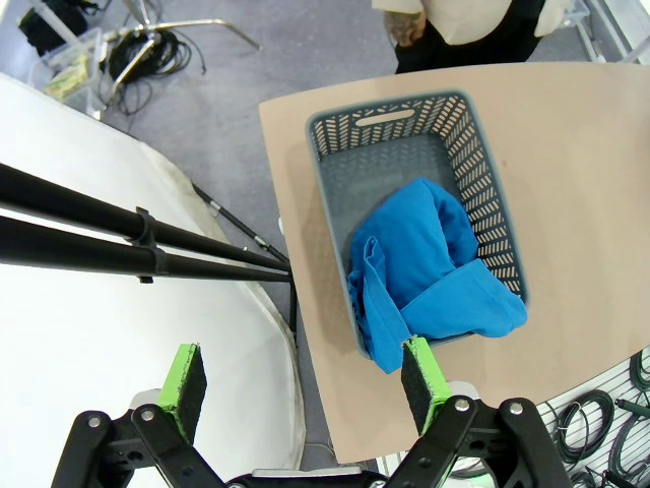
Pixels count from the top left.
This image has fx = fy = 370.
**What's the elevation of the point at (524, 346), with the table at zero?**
0.0cm

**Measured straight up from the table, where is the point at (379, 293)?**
14.2cm

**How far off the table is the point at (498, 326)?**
17.4cm

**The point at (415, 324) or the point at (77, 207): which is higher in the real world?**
the point at (77, 207)

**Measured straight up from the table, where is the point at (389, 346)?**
14.8cm

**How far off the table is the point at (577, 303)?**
0.0cm

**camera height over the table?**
54.5cm

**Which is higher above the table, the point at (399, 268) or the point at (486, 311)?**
the point at (486, 311)

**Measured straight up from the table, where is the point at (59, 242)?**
36.1cm

